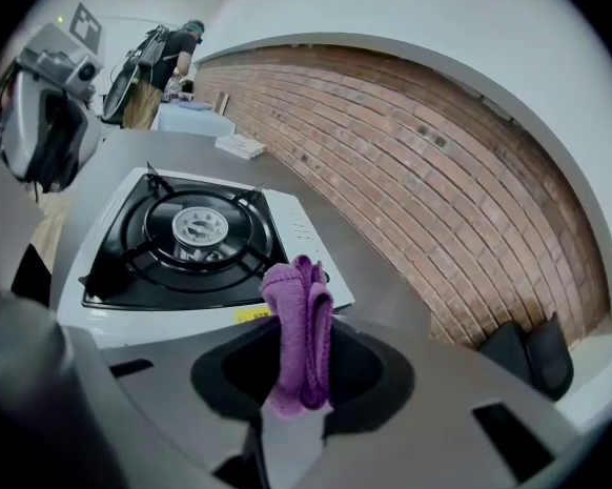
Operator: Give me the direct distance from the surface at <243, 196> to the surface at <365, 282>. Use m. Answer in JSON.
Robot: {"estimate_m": 0.361}
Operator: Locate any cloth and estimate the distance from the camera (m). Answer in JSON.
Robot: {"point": [300, 330], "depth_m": 0.088}
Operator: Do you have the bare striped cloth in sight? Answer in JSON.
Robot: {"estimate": false}
